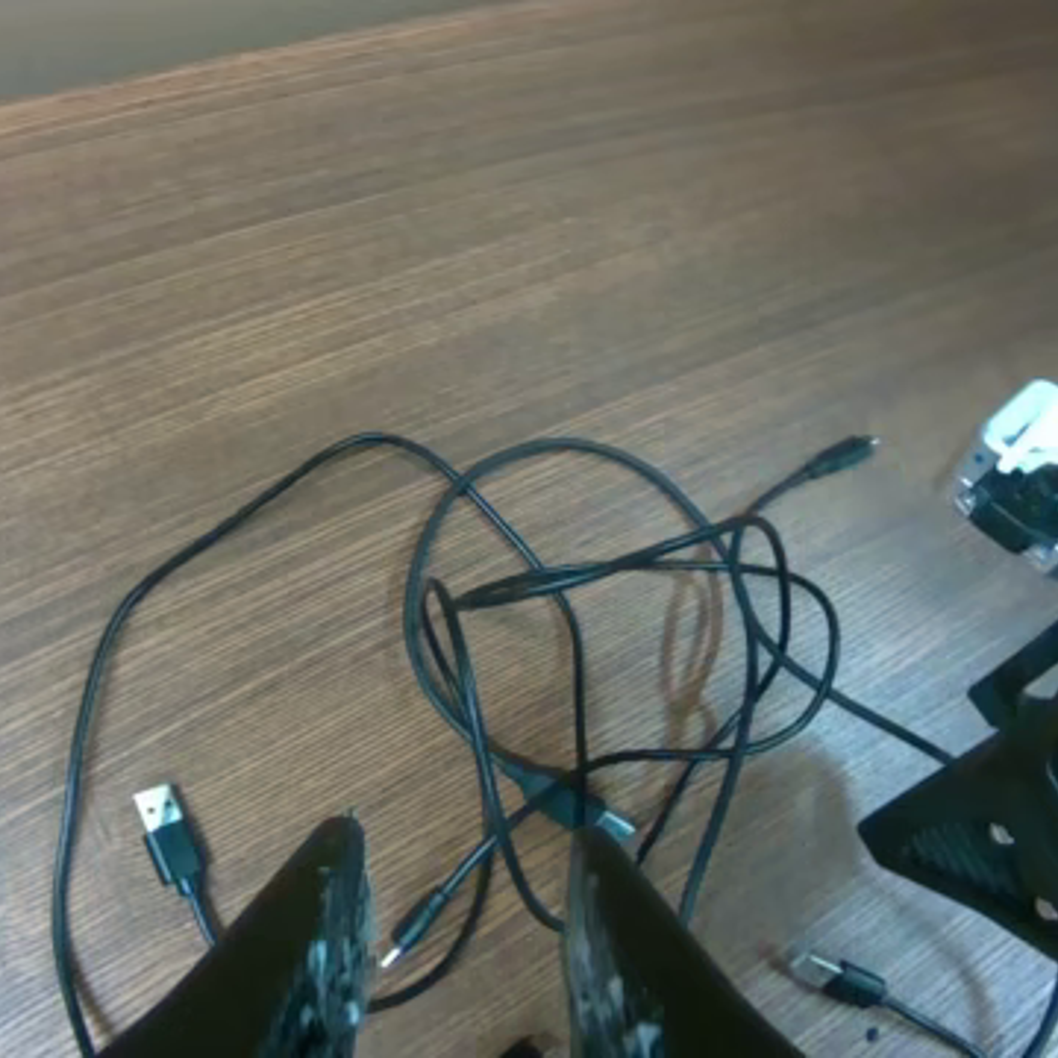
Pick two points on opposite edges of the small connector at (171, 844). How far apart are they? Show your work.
Real span ≈ 3.5 cm
Endpoints: (150, 788), (192, 895)
Span in the image = √((192 - 150)² + (895 - 788)²) = 115 px
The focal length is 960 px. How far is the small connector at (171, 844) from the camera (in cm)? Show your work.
Distance from the camera = focal length · real span / span in the image = 960 · 3.5 / 115 = 29.2 cm
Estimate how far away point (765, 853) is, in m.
0.339
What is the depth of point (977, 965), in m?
0.340
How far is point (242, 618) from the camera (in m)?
0.334
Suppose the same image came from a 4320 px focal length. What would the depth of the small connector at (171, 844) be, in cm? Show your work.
Distance from the camera = focal length · real span / span in the image = 4320 · 3.5 / 115 = 131.5 cm
